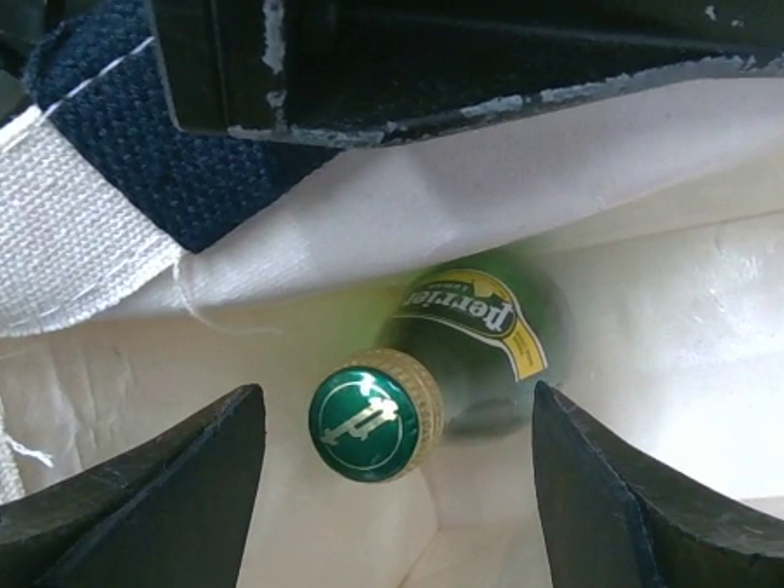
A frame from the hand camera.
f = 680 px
**Question:** Out of the canvas bag and the shiny cap, which one is the farther away? Reply in plain English.
**Answer:** The shiny cap, I'd say.

**Question:** The shiny cap width (meters)? Reply in plain English.
**Answer:** Looks like 0.029m.

**Question:** Tell me the distance between the camera and the bottle. I need it in meters. Reply in plain English.
**Answer:** Its depth is about 0.193m.

